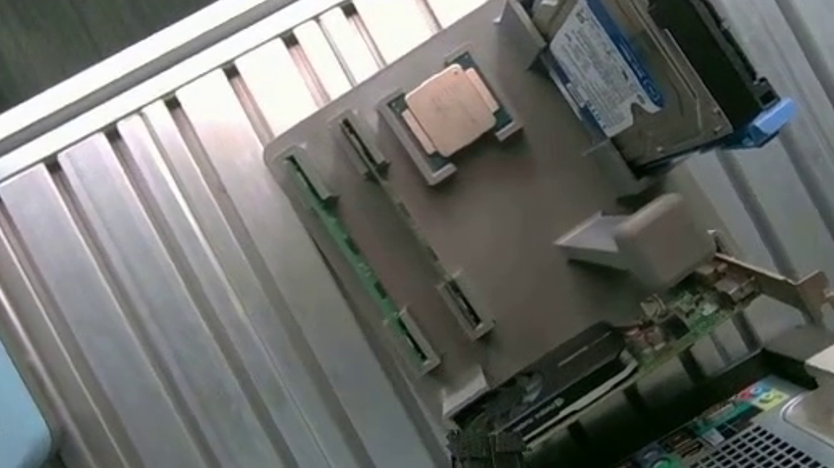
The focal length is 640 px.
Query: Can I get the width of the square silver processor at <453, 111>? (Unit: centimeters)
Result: 4.8 centimeters
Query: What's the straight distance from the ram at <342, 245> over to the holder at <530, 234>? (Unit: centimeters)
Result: 11.0 centimeters
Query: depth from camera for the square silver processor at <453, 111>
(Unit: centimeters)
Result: 36.0 centimeters
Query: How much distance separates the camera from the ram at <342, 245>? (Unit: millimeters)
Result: 346 millimeters
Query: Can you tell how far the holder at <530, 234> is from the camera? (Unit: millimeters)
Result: 374 millimeters
